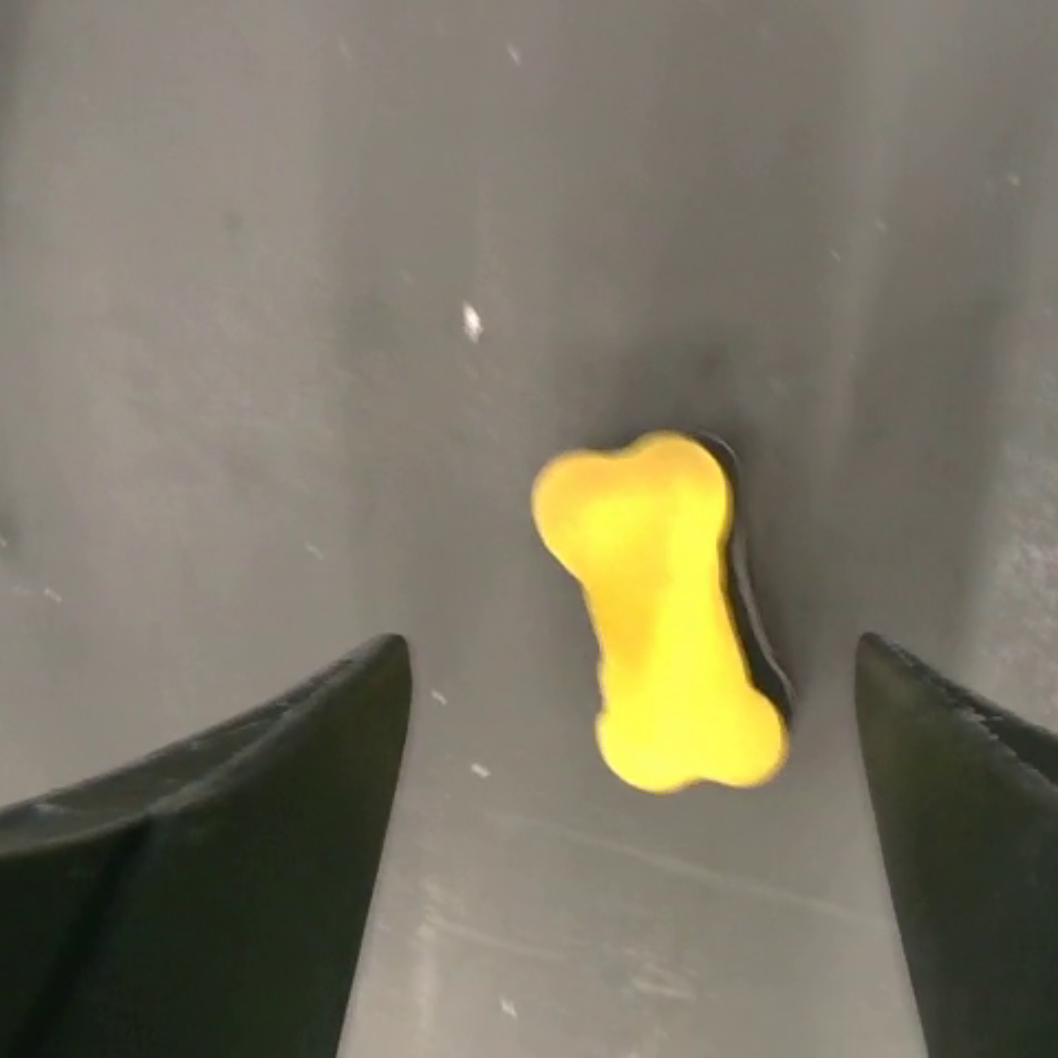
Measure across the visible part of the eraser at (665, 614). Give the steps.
Physical size ≈ 6.9 cm
Endpoints: (624, 447), (706, 781)
Size in pixels = √((706 − 624)² + (781 − 447)²) = 344 px
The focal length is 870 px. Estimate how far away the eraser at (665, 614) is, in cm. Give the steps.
Distance = focal length × physical size ÷ size in pixels = 870 × 6.9 ÷ 344 = 17.5 cm
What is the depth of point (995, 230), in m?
0.152
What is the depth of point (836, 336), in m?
0.164
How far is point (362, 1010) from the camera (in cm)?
24.4
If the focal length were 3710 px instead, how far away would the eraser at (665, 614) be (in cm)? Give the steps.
Distance = focal length × physical size ÷ size in pixels = 3710 × 6.9 ÷ 344 = 74.4 cm
